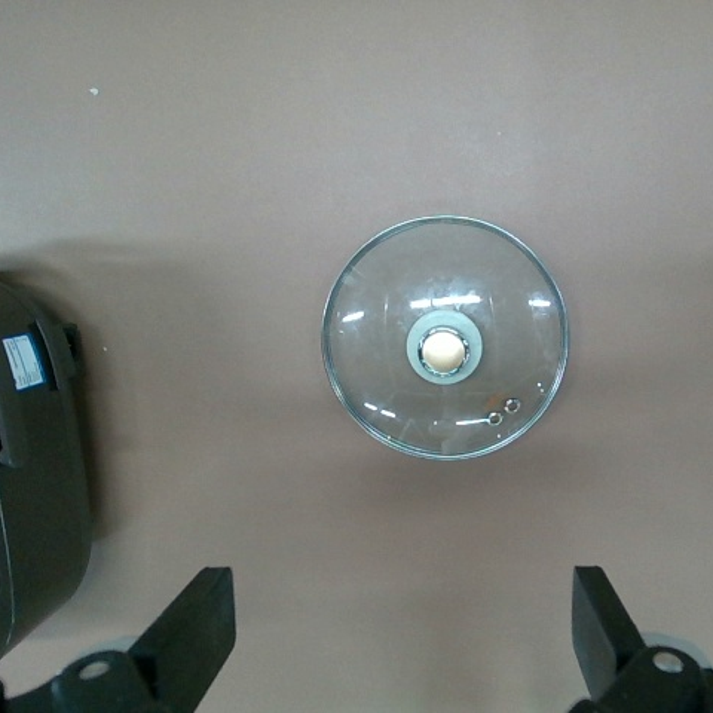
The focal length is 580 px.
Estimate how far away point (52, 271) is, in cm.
56.6
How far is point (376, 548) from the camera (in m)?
0.60
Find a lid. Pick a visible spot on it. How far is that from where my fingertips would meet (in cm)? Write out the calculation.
Where the fingertips would meet: pixel (405, 580), depth ≈ 16.4 cm
Lid: pixel (444, 334), depth ≈ 51.5 cm
Ahead = object depth − fingertip depth = 51.5 − 16.4 = 35.1 cm
Right of the fingertips ≈ 1.3 cm
Down from the fingertips ≈ -8.7 cm
Total distance = √(ahead² + right² + down²) = √(35.1² + 1.3² + (-8.7)²) = 36.2 cm
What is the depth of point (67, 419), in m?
0.53
